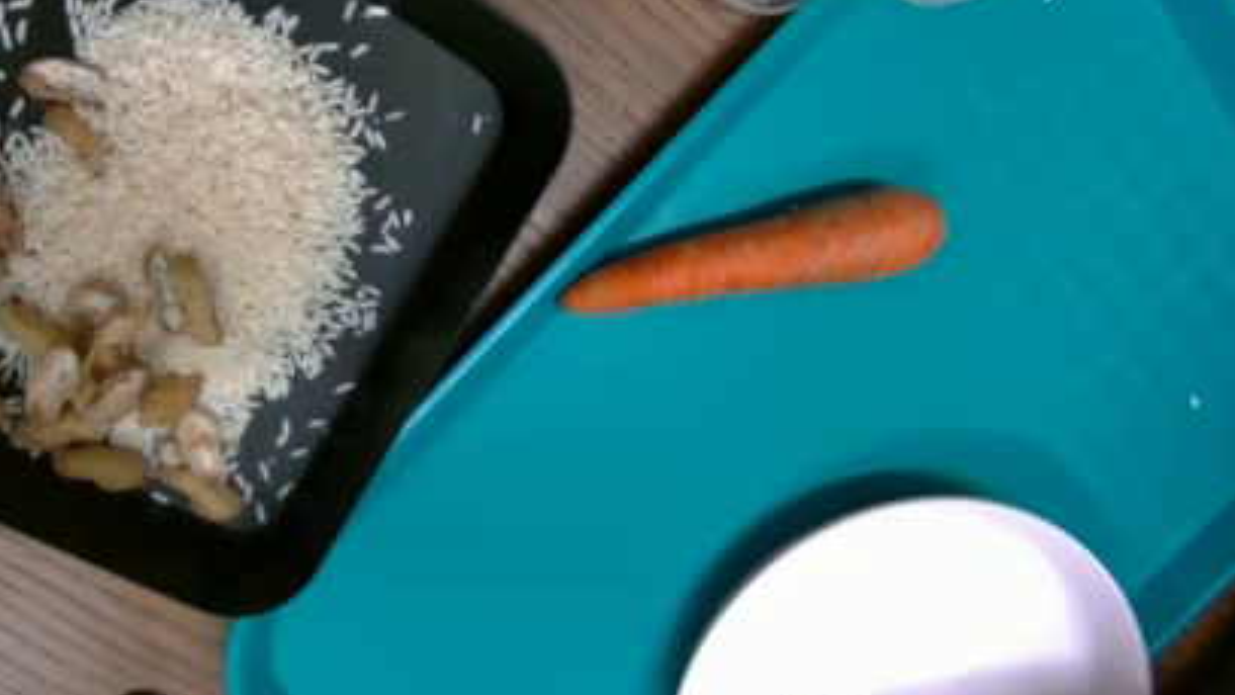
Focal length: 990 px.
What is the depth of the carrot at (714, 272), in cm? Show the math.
Actual span ≈ 12.5 cm
Opposite edges: (564, 309), (942, 218)
Apparent span = √((942 - 564)² + (309 - 218)²) = 389 px
Distance from the camera = focal length × actual span / apparent span = 990 × 12.5 / 389 = 31.8 cm
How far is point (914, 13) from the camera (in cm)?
31.9
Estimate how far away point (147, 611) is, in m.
0.323
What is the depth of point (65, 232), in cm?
27.6
